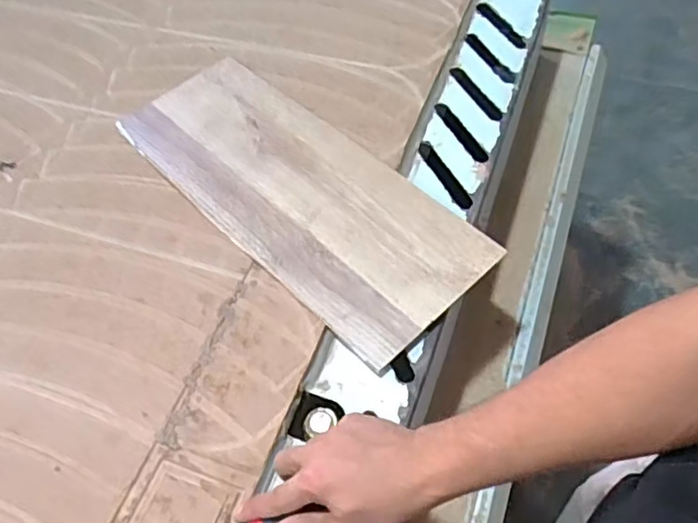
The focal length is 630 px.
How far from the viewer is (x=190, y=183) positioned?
813 mm

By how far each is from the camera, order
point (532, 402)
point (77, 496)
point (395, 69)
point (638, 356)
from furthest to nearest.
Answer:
point (395, 69) → point (77, 496) → point (532, 402) → point (638, 356)

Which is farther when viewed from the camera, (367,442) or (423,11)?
(423,11)

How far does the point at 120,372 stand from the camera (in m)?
0.675

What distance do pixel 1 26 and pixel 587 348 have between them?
104.9cm

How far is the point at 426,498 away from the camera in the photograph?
50.0 cm

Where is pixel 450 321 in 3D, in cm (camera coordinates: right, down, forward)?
(11.0, 6.5, 68.2)

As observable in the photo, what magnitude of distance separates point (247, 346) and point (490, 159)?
39.3 cm

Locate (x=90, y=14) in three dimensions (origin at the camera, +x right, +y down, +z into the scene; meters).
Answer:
(-0.427, -0.407, 1.043)

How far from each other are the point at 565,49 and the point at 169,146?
28.72 inches

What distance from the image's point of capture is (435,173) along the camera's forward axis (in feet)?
2.683

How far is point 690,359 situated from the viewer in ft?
1.284

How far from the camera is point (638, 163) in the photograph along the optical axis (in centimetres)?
189.4

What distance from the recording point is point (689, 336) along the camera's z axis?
15.32 inches

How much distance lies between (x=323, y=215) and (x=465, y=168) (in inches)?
7.90

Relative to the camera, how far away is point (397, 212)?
2.507ft

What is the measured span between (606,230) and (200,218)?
1.359 m

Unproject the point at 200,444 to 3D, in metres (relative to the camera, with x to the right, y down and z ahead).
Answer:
(-0.146, 0.180, 0.622)

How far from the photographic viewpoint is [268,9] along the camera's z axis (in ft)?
3.377

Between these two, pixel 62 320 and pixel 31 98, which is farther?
pixel 31 98

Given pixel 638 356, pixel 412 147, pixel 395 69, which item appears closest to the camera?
pixel 638 356

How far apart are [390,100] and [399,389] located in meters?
0.427

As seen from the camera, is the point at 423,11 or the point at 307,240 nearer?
the point at 307,240
